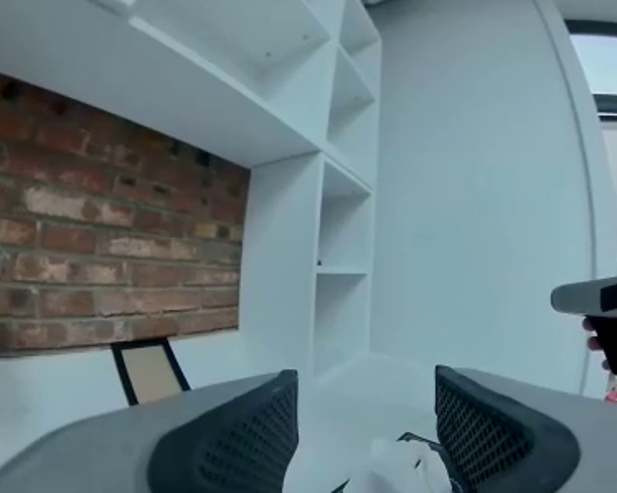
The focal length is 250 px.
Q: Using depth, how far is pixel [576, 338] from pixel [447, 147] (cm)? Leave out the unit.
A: 89.8
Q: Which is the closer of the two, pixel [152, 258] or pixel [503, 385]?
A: pixel [503, 385]
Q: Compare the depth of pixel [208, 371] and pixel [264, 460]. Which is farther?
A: pixel [208, 371]
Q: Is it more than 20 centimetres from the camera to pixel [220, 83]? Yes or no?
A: yes
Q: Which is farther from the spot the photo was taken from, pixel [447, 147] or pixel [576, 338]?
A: pixel [447, 147]
